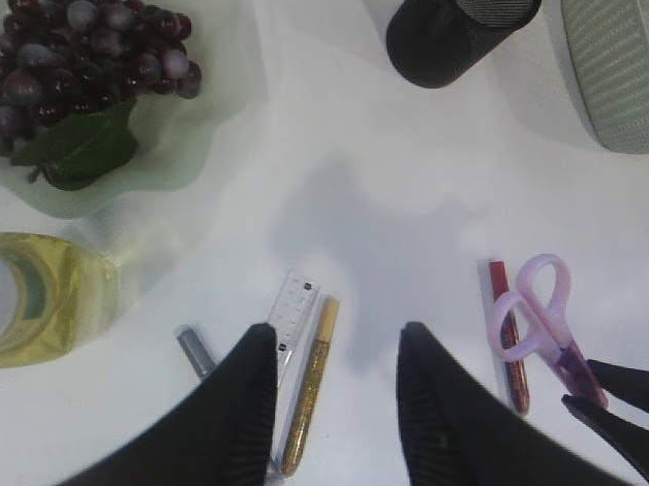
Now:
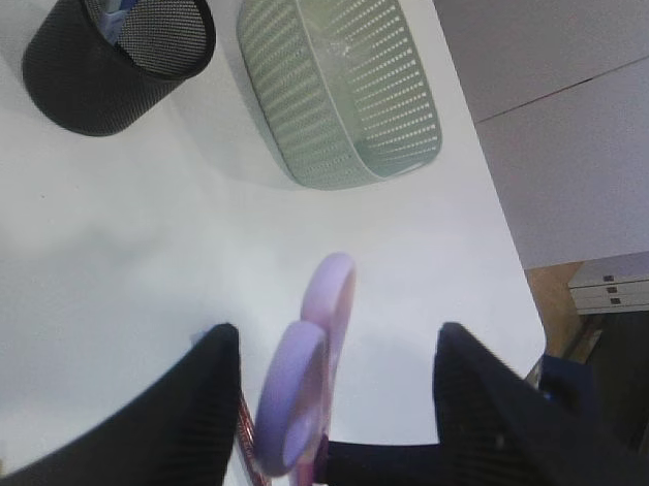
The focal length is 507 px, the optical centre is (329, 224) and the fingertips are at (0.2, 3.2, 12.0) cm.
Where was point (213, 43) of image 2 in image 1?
out of view
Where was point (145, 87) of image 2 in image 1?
[478, 41]
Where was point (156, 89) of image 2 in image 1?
[487, 42]
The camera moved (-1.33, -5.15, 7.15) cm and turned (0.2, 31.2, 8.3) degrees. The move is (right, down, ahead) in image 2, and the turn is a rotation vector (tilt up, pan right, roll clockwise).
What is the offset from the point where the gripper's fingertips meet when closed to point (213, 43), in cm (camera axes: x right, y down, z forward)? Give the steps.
In image 1: out of view, so can't triangulate
Depth ≈ 31.8 cm
Right of the camera = (x - centre x) * depth / focal length = (213 - 329) * 31.8 / 507 = -7.3 cm
Down from the camera = (y - centre y) * depth / focal length = (43 - 224) * 31.8 / 507 = -11.4 cm
Offset = (right, down, depth) - fingertips = (-7.3, -11.4, 31.8) - (0.2, 3.2, 12.0) = (-7.5, -14.6, 19.8) cm
Would closing now pinch that exact spot? no
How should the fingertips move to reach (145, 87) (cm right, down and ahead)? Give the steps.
In image 1: (478, 41)
Lens distortion: small
Without the rotation = (478, 41) rotated by (-0.2, -31.2, -8.3) degrees = (167, 43)
Parallax in y = 43 - 87 = -44 px
Pixels from centre = 43 - 224 = -181 px
Depth = (focal length * move down - pixels from centre * move ahead) / parallax = (507 * (-5.15) - (-181) * 7.15) / (-44) = (-2611.05 - (-1294.15)) / (-44) = -1316.9 / (-44) = 29.9 cm
Right of the camera = (x - centre x) * depth / focal length = (145 - 329) * 29.9 / 507 = -10.9 cm
Down from the camera = (y - centre y) * depth / focal length = (87 - 224) * 29.9 / 507 = -8.1 cm
Offset = (right, down, depth) - fingertips = (-10.9, -8.1, 29.9) - (0.2, 3.2, 12.0) = (-11.1, -11.3, 17.9) cm
Would closing now pinch that exact spot? no
